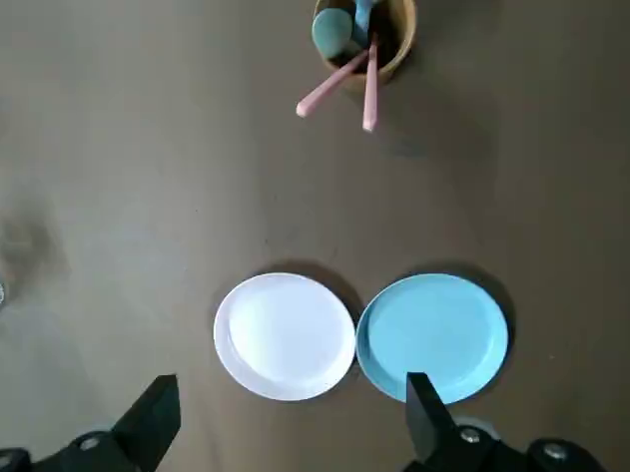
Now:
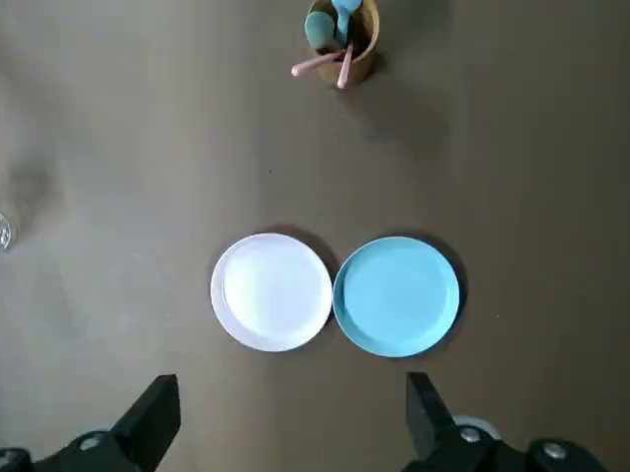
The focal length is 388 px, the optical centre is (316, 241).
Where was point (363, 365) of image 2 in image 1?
[393, 413]
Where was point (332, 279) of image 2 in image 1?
[355, 322]
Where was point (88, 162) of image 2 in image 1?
[62, 193]
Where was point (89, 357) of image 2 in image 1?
[87, 405]
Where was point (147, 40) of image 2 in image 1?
[116, 42]
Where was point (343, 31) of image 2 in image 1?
[364, 25]
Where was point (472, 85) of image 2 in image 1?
[529, 83]
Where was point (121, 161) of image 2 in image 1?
[99, 191]
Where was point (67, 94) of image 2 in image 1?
[28, 113]
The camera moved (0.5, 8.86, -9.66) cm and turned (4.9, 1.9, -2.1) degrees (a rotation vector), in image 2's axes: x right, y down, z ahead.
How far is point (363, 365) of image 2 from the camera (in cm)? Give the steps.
In image 1: (393, 413)
Lens distortion: small
Corrected for the turn = (393, 413) rotated by (-4.9, -1.9, 2.1) degrees = (376, 456)
Disparity in y = 456 - 365 = 91 px
Pixels from centre = 456 - 241 = 215 px
Depth = (focal length × move down - pixels from centre × move ahead) / disparity = (388 × 8.86 - 215 × (-9.66)) / 91 = (3437.68 - (-2076.9)) / 91 = 5514.58 / 91 = 60.6 cm
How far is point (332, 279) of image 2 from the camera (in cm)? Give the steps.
In image 1: (355, 322)
Lens distortion: small
Corrected for the turn = (355, 322) rotated by (-4.9, -1.9, 2.1) degrees = (339, 358)
Disparity in y = 358 - 279 = 79 px
Pixels from centre = 358 - 241 = 117 px
Depth = (focal length × move down - pixels from centre × move ahead) / disparity = (388 × 8.86 - 117 × (-9.66)) / 79 = (3437.68 - (-1130.22)) / 79 = 4567.9 / 79 = 57.8 cm
